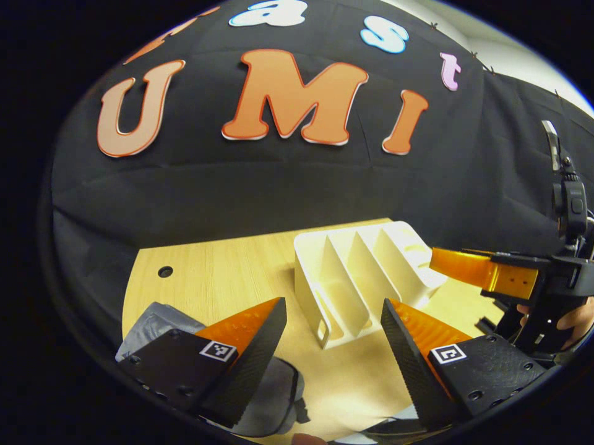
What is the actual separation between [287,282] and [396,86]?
2.683ft

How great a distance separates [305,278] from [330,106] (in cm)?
52.0

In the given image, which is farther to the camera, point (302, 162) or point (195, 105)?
point (302, 162)

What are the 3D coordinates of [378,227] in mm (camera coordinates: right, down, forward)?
(215, 14, 489)

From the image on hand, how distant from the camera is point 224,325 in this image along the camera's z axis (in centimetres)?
9.7

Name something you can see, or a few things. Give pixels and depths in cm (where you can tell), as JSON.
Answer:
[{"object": "white slotted bookshelf", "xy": [364, 278], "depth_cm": 44.4}, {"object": "light wooden table", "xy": [216, 278], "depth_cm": 51.7}, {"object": "grey schoolbag", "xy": [154, 321]}]

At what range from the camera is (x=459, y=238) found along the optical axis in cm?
84.5

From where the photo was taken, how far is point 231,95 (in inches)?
15.52

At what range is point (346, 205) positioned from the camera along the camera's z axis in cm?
76.8

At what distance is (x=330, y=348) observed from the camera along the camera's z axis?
34.5cm

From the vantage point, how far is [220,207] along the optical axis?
0.611 meters

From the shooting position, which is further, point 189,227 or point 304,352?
point 189,227

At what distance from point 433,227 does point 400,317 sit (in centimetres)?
109.3

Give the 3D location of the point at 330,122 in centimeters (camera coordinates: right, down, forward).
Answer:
(8.7, -34.0, 51.4)

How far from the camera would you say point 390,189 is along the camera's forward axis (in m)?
0.794

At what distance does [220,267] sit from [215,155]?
1.204 ft

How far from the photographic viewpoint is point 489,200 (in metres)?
0.635

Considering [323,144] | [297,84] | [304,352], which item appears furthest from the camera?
[323,144]
